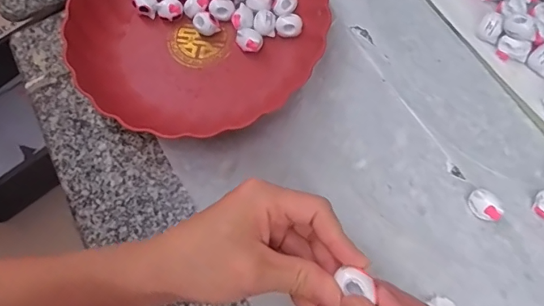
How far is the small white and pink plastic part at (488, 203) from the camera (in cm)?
36.3
